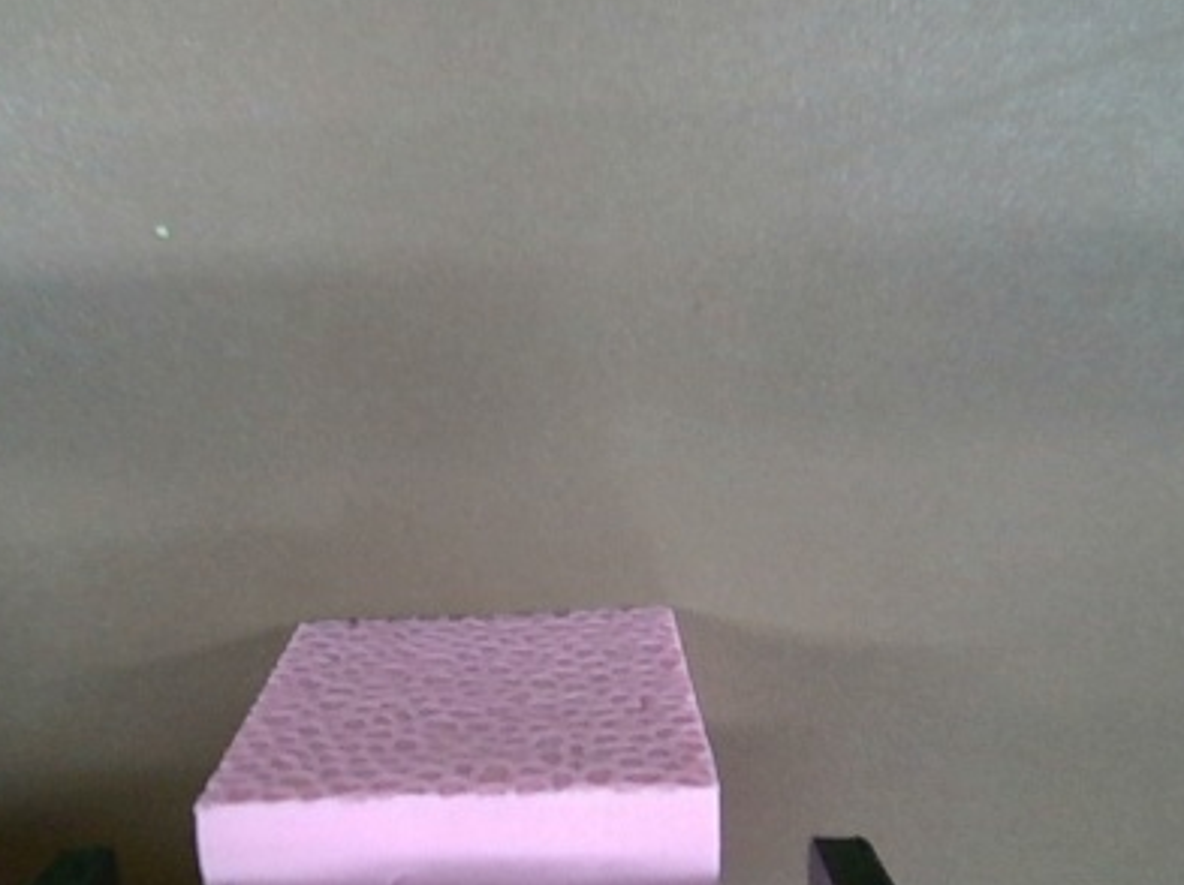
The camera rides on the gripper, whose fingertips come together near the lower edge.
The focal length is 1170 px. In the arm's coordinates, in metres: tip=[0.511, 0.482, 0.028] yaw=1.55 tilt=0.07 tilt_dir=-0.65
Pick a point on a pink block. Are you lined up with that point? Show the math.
Pink block: at (468, 874)
Spot straight below the gripper: (467, 862)
Offset right in the image ≈ 0.004 m
Offset up in the image ≈ 0.021 m
Image right, in the arm's axes = (cos(yaw), sin(yaw)) = (cos(1.55), sin(1.55)) = (0.021, 1.000)
Image up, in the arm's axes = (-sin(yaw), cos(yaw)) = (-1.000, 0.021)
Move = offset right * image right + offset up * image up = 0.004 * (0.021, 1.000) + 0.021 * (-1.000, 0.021) = (-0.021, 0.004) m
Goal = tip + move = (0.511, 0.482) + (-0.021, 0.004) = (0.490, 0.486) m
Distance to move = sqrt((-0.021)^2 + 0.004^2) = 0.021 m
Lined up (within 0.02 m)? 0.021 >= 0.02, so no
